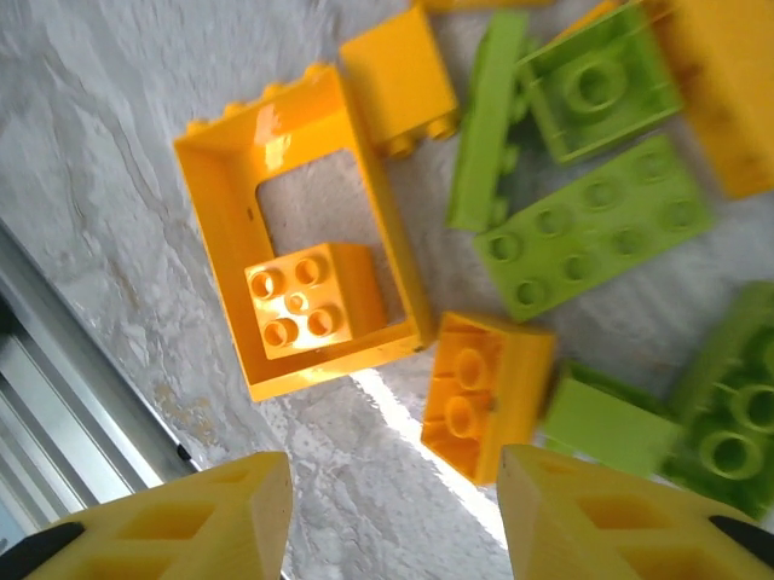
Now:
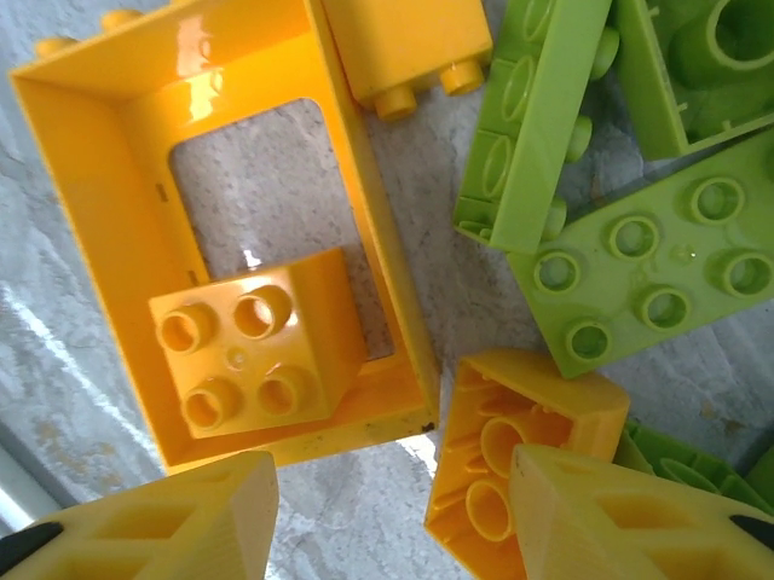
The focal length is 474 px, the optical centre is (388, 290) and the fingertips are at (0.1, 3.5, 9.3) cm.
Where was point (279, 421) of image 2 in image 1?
[321, 342]
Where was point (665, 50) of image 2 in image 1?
[556, 103]
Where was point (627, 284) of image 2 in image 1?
[552, 254]
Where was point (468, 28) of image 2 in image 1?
[443, 98]
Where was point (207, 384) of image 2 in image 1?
[277, 319]
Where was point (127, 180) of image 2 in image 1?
[229, 206]
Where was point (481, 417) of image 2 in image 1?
[459, 354]
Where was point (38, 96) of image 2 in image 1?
[185, 154]
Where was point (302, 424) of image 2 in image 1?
[336, 346]
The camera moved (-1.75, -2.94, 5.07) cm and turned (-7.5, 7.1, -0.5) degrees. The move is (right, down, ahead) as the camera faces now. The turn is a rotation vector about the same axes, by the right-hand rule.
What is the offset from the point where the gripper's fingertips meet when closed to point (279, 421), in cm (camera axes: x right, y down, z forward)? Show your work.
Match in image 1: (321, 342)
Lens distortion: small
With the camera's turn undone = (321, 342) rotated by (7.5, -7.1, 0.5) degrees = (260, 279)
Parallax in y = 279 - 421 = -142 px
Pixels from centre = 279 - 290 = -11 px
Depth = (focal length × move down - pixels from centre × move ahead) / parallax = (474 × (-2.94) - (-11) × 5.07) / (-142) = (-1393.56 - (-55.77)) / (-142) = -1337.79 / (-142) = 9.4 cm
Right of the camera = (x - centre x) × depth / focal length = (279 - 388) × 9.4 / 474 = -2.2 cm
Down from the camera = (y - centre y) × depth / focal length = (421 - 290) × 9.4 / 474 = 2.6 cm
Offset = (right, down, depth) - fingertips = (-2.2, 2.6, 9.4) - (0.1, 3.5, 9.3) = (-2.3, -0.9, 0.1) cm
Between the fingers? maybe
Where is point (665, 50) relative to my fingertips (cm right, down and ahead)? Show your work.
Match in image 1: (556, 103)
Lens distortion: small
With the camera's turn undone = (556, 103) rotated by (7.5, -7.1, 0.5) degrees = (502, 37)
Parallax in x = 502 - 665 = -163 px
Pixels from centre = 502 - 388 = 114 px
Depth = (focal length × move right - pixels from centre × move ahead) / parallax = (474 × (-1.75) - 114 × 5.07) / (-163) = (-829.5 - 577.98) / (-163) = -1407.48 / (-163) = 8.6 cm
Right of the camera = (x - centre x) × depth / focal length = (665 - 388) × 8.6 / 474 = 5.0 cm
Down from the camera = (y - centre y) × depth / focal length = (50 - 290) × 8.6 / 474 = -4.4 cm
Offset = (right, down, depth) - fingertips = (5.0, -4.4, 8.6) - (0.1, 3.5, 9.3) = (4.9, -7.9, -0.7) cm
Between the fingers? no
